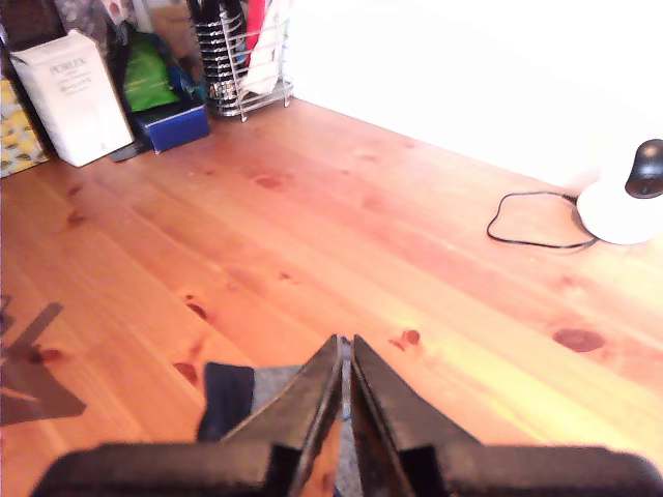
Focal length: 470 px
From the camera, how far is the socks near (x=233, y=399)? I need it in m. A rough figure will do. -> about 0.34 metres
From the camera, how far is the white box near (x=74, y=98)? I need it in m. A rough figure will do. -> about 0.65 metres
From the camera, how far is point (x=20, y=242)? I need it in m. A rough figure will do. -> about 0.56 metres
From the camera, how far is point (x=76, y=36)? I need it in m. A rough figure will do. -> about 0.65 metres
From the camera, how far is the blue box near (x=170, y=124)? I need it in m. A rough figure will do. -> about 0.71 metres
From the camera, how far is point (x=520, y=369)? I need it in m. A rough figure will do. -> about 0.38 metres
